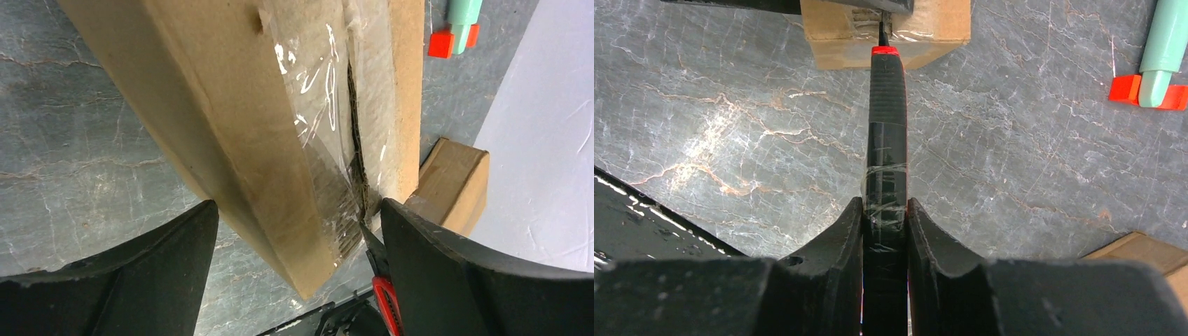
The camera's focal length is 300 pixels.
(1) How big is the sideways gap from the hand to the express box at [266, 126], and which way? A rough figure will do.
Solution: Approximately 1 centimetre left.
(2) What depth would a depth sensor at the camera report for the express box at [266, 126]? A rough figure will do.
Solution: Maybe 9 centimetres.
